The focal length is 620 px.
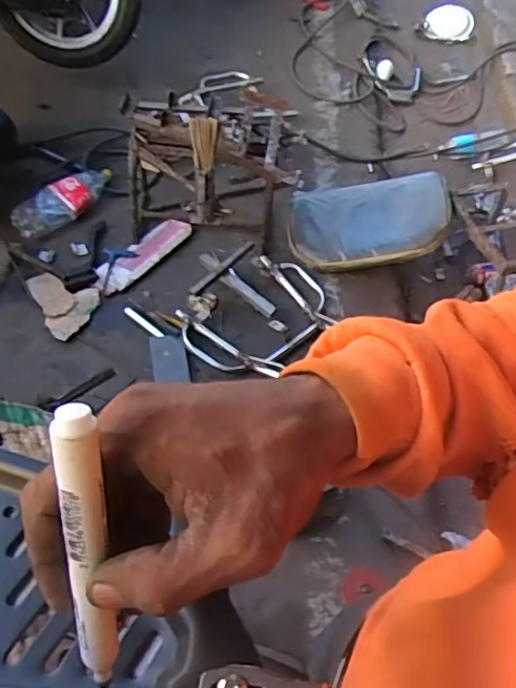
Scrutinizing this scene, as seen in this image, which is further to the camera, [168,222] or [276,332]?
[168,222]

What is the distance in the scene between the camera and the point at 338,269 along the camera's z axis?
1.838 m

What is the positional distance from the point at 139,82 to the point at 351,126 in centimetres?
80.2

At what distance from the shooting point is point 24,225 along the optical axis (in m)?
1.790

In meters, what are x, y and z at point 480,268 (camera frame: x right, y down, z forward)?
(0.723, -0.245, 1.973)

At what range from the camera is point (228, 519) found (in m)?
0.209

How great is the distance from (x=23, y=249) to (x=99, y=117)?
0.741 meters

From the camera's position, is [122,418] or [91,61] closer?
[122,418]

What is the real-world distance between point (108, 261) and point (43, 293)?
0.202 meters

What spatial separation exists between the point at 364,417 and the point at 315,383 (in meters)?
0.024

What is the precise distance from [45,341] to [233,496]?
1.502 m

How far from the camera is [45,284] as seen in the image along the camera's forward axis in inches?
67.38

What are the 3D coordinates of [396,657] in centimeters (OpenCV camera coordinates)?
(8.8, 19.8, 37.9)

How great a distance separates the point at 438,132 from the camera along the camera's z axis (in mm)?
2516

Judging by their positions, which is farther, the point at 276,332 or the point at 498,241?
the point at 498,241

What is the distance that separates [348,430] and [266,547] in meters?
0.060

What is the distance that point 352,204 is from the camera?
1897 millimetres

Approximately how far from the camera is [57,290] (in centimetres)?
170.7

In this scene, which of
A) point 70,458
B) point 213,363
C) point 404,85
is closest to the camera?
point 70,458

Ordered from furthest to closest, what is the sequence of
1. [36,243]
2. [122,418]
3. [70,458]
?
[36,243] → [122,418] → [70,458]

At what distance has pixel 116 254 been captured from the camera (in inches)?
71.03

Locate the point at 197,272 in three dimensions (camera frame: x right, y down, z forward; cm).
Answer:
(-17.7, -20.9, 184.0)

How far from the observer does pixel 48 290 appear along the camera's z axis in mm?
1705
